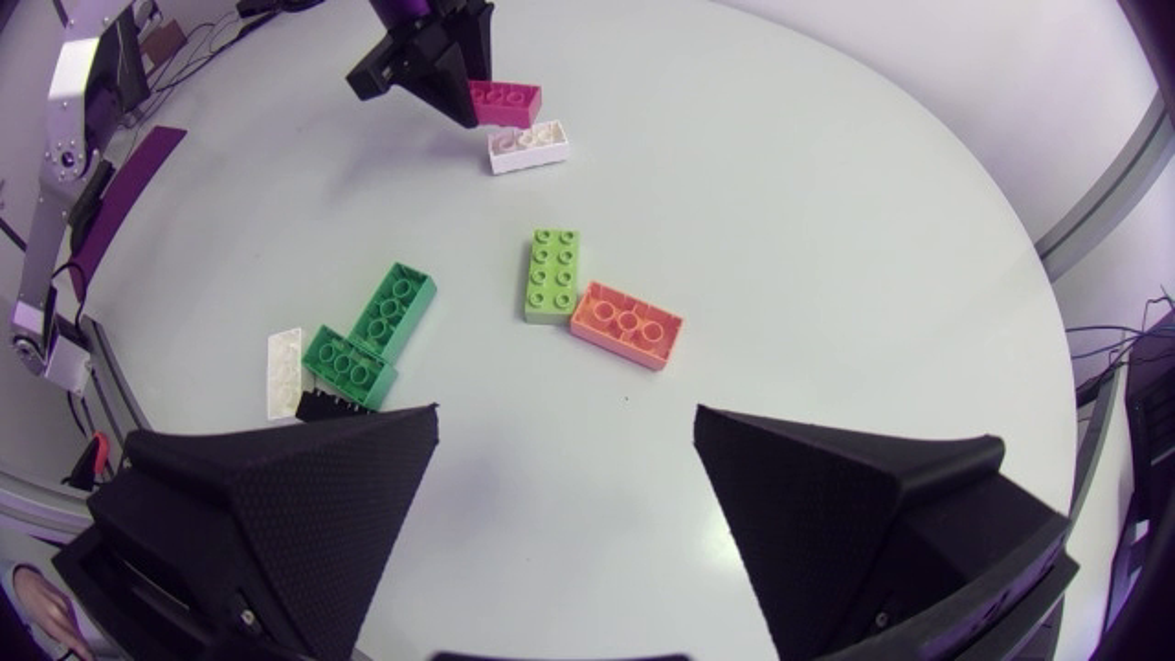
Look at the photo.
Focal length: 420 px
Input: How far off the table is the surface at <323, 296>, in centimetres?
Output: It's 0.0 centimetres up.
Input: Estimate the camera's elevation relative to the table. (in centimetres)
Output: The camera is at 25.1 centimetres.
